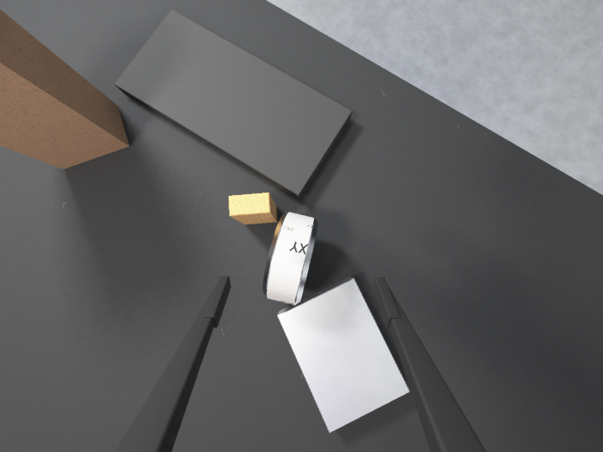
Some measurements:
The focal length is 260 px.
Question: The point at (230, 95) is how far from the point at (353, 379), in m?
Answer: 0.332

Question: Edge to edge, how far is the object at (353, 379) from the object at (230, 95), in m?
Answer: 0.104

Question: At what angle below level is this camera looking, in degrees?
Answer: 83

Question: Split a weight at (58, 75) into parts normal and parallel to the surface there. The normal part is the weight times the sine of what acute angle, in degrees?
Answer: 0

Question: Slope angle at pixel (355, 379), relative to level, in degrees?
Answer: 0

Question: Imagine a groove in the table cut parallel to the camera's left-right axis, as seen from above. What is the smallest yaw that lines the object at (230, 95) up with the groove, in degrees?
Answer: 32

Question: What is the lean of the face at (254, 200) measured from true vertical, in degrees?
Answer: 90

